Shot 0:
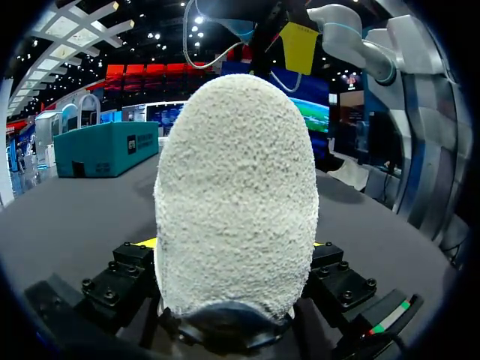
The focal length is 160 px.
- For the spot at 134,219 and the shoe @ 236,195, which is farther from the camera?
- It would be the spot at 134,219.
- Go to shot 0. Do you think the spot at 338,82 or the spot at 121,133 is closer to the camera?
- The spot at 121,133 is the nearer one.
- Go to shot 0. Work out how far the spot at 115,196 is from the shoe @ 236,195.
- I get 0.28 m.
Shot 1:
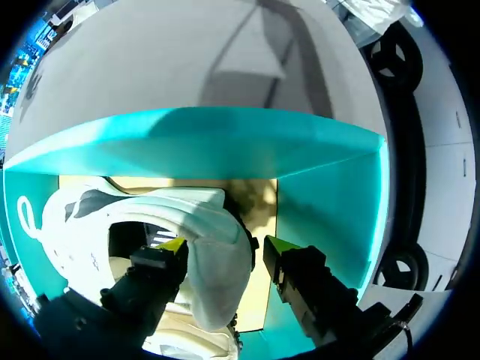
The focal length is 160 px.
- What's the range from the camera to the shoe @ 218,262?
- Roughly 0.08 m from the viewpoint.
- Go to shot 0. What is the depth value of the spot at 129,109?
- 4.22 m or so.
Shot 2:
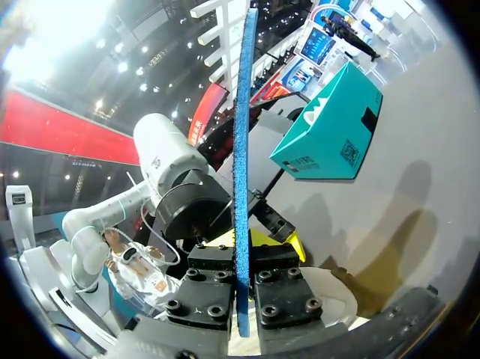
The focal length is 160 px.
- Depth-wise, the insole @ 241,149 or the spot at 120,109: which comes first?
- It looks like the insole @ 241,149 is nearer.
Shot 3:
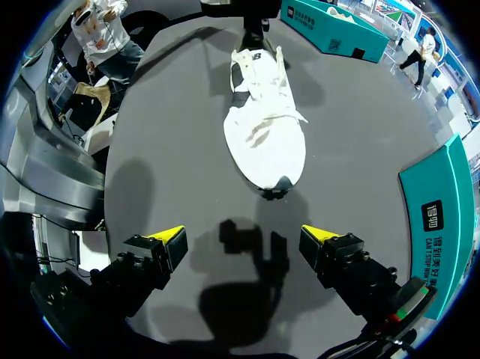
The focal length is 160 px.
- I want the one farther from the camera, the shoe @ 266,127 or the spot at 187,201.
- The farther one is the spot at 187,201.
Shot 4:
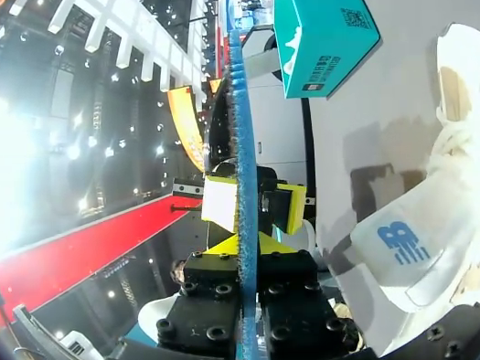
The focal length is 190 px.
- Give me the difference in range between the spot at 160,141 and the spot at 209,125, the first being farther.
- 3.23 m, approximately.
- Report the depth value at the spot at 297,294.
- The spot at 297,294 sits about 0.07 m away.
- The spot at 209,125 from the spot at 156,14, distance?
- Approximately 6.28 m.
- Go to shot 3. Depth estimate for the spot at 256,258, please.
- I'd estimate 0.20 m.
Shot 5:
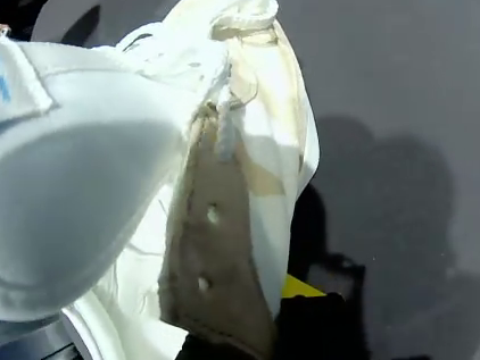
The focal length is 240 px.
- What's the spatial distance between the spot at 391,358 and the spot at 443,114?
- About 0.24 m apart.
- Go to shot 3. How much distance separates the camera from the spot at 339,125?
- The spot at 339,125 sits about 0.25 m away.
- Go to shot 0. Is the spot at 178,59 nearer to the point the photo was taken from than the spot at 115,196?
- nope
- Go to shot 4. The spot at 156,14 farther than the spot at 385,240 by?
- My estimate is 4.63 m.
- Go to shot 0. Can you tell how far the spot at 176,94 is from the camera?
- The depth is 4.62 m.
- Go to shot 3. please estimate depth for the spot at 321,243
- Roughly 0.08 m from the viewpoint.
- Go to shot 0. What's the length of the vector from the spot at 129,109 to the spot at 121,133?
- ~5.63 m
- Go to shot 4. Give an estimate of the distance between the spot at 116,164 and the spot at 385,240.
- Approximately 5.64 m.
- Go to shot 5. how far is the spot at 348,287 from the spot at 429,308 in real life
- approx 0.09 m
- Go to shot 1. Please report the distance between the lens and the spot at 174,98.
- 0.17 m or so.
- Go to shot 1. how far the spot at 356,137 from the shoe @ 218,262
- Around 0.09 m.
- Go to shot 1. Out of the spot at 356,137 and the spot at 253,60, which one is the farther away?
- The spot at 253,60 is deeper.
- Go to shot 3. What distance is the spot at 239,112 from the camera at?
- Looks like 0.21 m.
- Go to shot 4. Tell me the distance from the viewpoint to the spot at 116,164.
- 4.52 m from the camera.
